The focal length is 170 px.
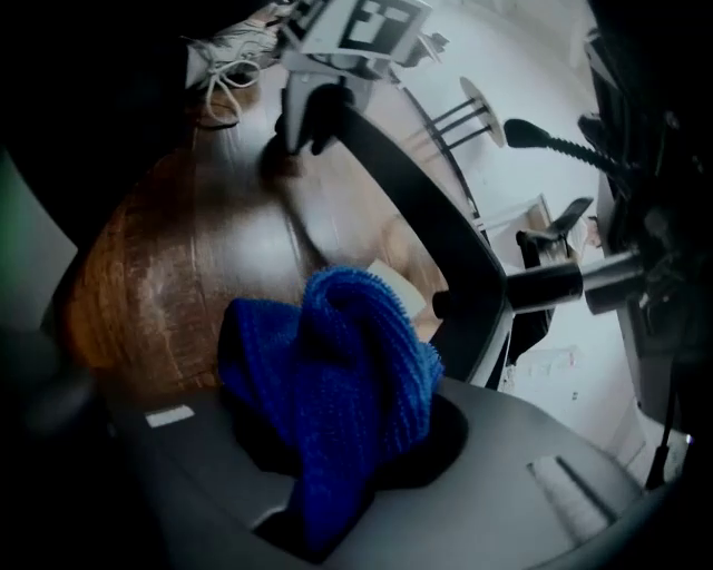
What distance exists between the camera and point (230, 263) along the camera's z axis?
5.17 inches

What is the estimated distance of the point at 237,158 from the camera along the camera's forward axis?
148 millimetres

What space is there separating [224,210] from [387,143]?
0.532ft

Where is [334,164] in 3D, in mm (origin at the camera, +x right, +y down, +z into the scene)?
(-32, -201, 259)

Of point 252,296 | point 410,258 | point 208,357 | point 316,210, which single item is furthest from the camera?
point 410,258

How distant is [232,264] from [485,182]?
2833 mm

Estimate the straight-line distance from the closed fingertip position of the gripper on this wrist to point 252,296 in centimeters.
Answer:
9.8

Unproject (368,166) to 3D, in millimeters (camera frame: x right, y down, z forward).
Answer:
(14, -105, 138)

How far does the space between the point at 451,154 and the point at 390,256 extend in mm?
2679

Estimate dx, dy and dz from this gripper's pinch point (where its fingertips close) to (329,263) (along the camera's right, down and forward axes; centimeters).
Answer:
(-2.2, -7.4, 9.8)

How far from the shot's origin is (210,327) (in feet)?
0.36

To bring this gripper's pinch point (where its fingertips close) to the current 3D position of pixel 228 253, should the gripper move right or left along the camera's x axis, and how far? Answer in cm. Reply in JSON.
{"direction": "left", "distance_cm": 10.5}

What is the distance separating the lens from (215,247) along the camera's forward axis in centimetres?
12.5

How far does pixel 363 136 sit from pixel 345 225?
12.6 cm

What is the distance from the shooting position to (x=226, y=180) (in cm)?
13.8

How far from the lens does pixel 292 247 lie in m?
0.18

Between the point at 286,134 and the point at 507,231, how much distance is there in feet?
8.83

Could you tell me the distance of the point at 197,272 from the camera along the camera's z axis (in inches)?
4.38

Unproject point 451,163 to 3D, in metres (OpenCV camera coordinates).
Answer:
(1.405, -1.673, 1.927)

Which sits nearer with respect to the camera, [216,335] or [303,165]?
[216,335]

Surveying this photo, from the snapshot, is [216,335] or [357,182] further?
[357,182]

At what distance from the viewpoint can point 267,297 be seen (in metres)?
0.15

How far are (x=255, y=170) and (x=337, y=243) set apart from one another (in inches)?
5.34

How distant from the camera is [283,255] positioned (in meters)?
0.17

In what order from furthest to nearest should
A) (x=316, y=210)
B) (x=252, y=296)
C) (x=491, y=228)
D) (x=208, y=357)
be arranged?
(x=491, y=228)
(x=316, y=210)
(x=252, y=296)
(x=208, y=357)

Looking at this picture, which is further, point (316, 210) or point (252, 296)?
point (316, 210)
